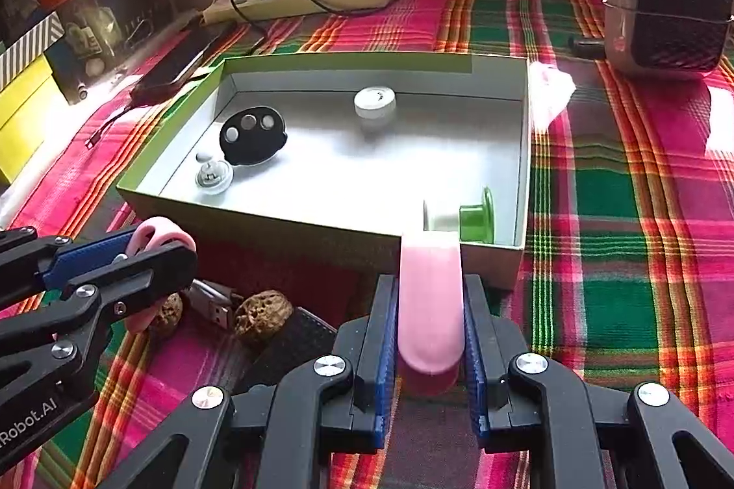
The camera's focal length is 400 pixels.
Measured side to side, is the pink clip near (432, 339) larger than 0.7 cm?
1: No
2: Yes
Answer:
2: Yes
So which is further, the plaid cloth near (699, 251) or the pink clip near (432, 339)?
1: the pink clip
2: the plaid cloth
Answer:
2: the plaid cloth
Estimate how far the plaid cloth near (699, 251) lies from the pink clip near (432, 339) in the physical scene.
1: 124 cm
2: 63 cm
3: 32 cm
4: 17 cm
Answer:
4: 17 cm
